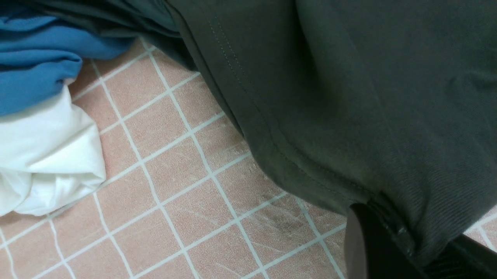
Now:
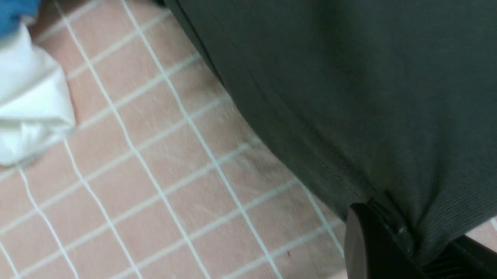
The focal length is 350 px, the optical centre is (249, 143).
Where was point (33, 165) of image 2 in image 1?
[62, 217]
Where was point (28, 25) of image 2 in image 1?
[69, 86]
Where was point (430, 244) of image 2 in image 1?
on the gripper
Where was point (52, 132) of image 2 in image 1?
[83, 186]
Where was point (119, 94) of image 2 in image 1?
[147, 150]
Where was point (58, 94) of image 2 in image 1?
[92, 150]
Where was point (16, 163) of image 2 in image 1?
[47, 215]
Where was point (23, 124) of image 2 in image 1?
[57, 178]
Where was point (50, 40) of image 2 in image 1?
[86, 99]
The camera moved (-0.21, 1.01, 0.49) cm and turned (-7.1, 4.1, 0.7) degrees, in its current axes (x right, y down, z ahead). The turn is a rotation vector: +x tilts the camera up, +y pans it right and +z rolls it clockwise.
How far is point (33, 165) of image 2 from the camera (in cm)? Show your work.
In image 1: (62, 217)
Lens distortion: small
Corrected for the turn = (62, 217) rotated by (7.1, -4.1, -0.7) degrees = (33, 177)
Shift in y = 177 - 165 = 12 px
Pixels from centre = 177 - 143 = 34 px
Depth = (focal length * move down - pixels from centre * move ahead) / shift = (350 * 1.01 - 34 * 0.49) / 12 = (353.5 - 16.66) / 12 = 336.84 / 12 = 28.1 cm
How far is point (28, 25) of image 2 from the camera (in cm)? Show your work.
In image 1: (69, 86)
Lens distortion: small
Corrected for the turn = (69, 86) rotated by (7.1, -4.1, -0.7) degrees = (29, 39)
Shift in y = 39 - 25 = 14 px
Pixels from centre = 39 - 143 = -104 px
Depth = (focal length * move down - pixels from centre * move ahead) / shift = (350 * 1.01 - (-104) * 0.49) / 14 = (353.5 - (-50.96)) / 14 = 404.46 / 14 = 28.9 cm
